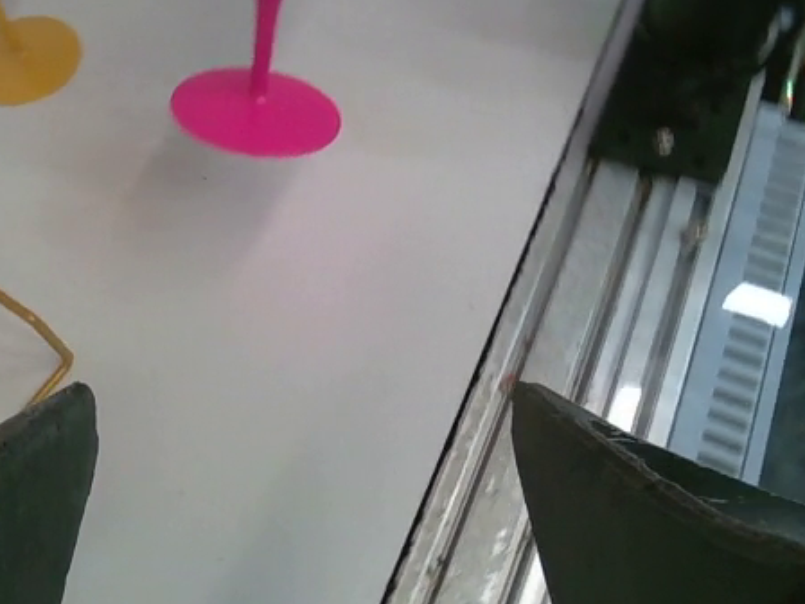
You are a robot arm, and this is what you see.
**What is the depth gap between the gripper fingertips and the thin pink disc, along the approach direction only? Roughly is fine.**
Approximately 17 centimeters.

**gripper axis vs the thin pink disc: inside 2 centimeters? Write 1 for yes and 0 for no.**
0

